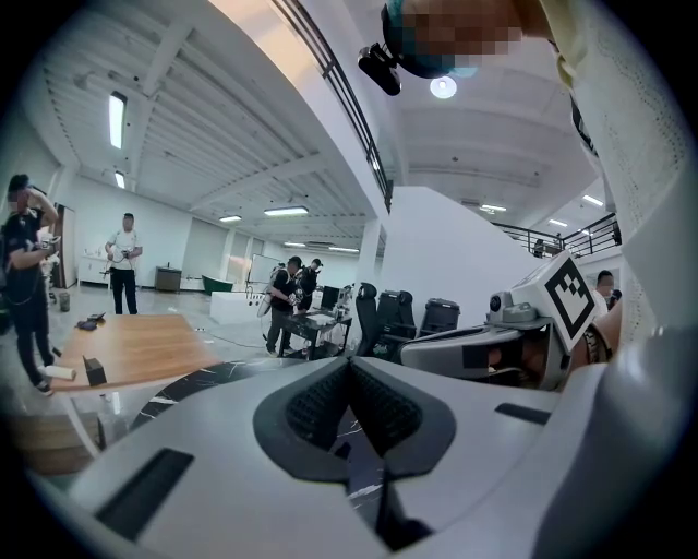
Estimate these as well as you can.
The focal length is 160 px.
Guess how far the surface at x=336, y=340 is from the lens. Roughly is fine. Reply in plain English.
The camera is 347 centimeters from the surface at x=336, y=340.
Estimate the camera's range to the surface at x=341, y=193. Roughly is fine. Reply in plain English.
About 291 centimeters.
Can you see whether the surface at x=232, y=214 or the surface at x=212, y=308 is farther from the camera? Reply in plain English.
Farther: the surface at x=232, y=214
Distance from camera to the surface at x=393, y=286: does it exceed 900 centimeters? Write 1 for yes and 0 for no.
0
Can you tell how far the surface at x=250, y=191 is from the camera? Roughly is fine. Reply in plain English.
308 centimeters or so.
If I'm looking through this camera, how far away is the surface at x=295, y=164? Roughly is fine. Reply in plain English.
I'd say 204 centimeters.
